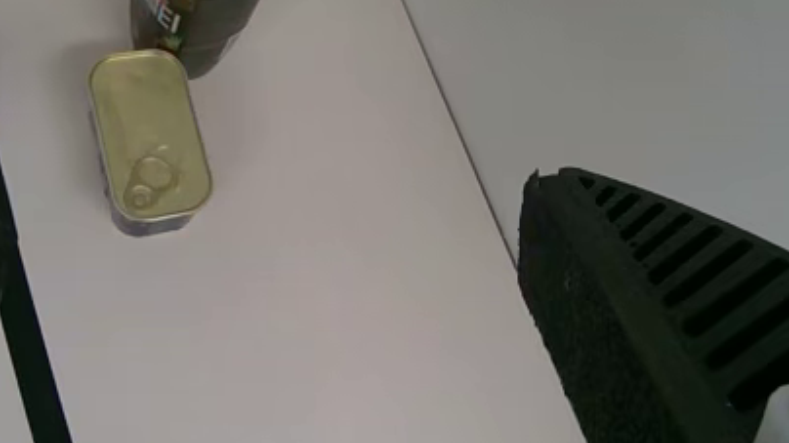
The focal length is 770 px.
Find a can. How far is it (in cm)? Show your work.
Location: (151, 153)
Edges: (98, 152), (197, 129)
Apparent size = sqrt((197 - 98)**2 + (152 - 129)**2) = 102 px
Physical size ~ 5.6 cm
Distance from the camera = focal length * physical size / apparent size = 770 * 5.6 / 102 = 42.3 cm
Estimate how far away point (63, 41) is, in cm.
48.4
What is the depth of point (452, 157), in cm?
54.3
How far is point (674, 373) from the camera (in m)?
0.072
